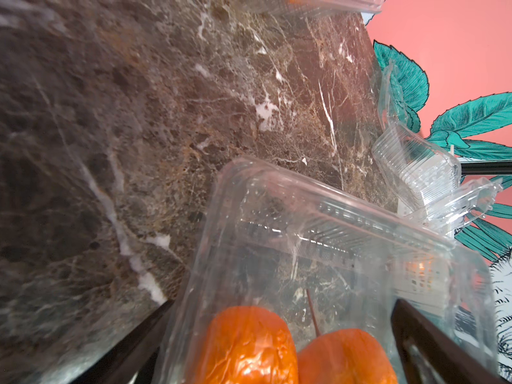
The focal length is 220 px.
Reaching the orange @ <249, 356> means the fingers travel 13 mm to the left, 3 mm down and 15 mm back.
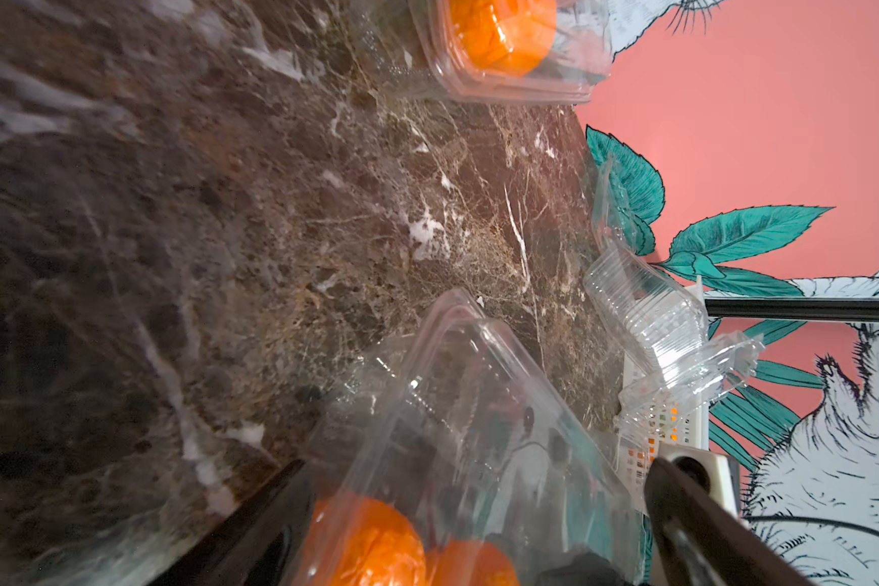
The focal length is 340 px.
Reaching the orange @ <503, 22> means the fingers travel 12 mm to the right, 117 mm up and 121 mm forward.
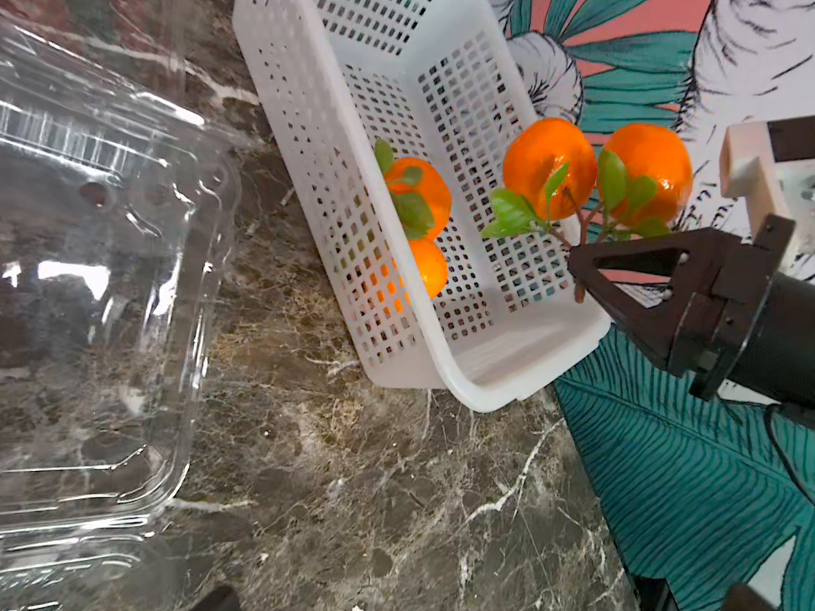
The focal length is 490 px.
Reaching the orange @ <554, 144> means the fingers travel 46 mm to the right, 53 mm up and 239 mm forward.
